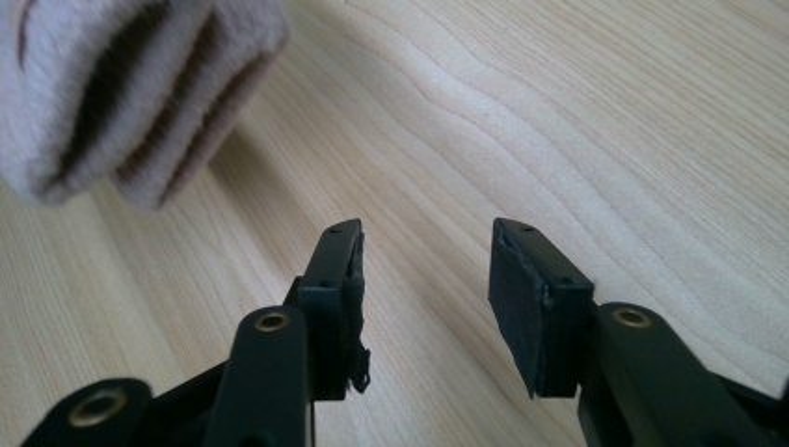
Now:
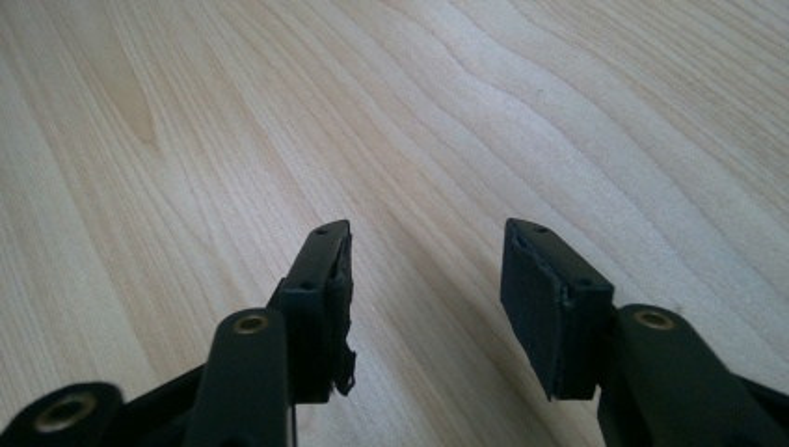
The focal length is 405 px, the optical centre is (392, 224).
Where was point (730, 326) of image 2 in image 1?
[634, 294]
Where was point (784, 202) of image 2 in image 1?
[672, 196]
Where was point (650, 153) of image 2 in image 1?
[572, 161]
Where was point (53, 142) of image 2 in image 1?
hidden
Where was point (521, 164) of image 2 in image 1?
[472, 173]
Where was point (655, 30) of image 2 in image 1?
[575, 65]
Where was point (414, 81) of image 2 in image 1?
[385, 108]
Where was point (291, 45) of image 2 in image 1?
[284, 82]
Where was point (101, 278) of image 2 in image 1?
[126, 279]
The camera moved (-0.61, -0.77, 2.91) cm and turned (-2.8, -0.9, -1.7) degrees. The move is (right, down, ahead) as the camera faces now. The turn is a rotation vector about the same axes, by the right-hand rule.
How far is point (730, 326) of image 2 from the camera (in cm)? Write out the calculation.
In image 1: (634, 294)
Lens distortion: small
Without the rotation = (634, 294) rotated by (2.8, 0.9, 1.7) degrees = (639, 282)
Shift in x = 639 − 730 = -91 px
Pixels from centre = 639 − 392 = 247 px
Depth = (focal length × move right − pixels from centre × move ahead) / shift = (405 × (-0.61) − 247 × 2.91) / (-91) = (-247.05 − 718.77) / (-91) = -965.82 / (-91) = 10.6 cm
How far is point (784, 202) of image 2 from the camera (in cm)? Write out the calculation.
In image 1: (672, 196)
Lens distortion: small
Without the rotation = (672, 196) rotated by (2.8, 0.9, 1.7) degrees = (684, 184)
Shift in x = 684 − 784 = -100 px
Pixels from centre = 684 − 392 = 292 px
Depth = (focal length × move right − pixels from centre × move ahead) / shift = (405 × (-0.61) − 292 × 2.91) / (-100) = (-247.05 − 849.72) / (-100) = -1096.77 / (-100) = 11.0 cm
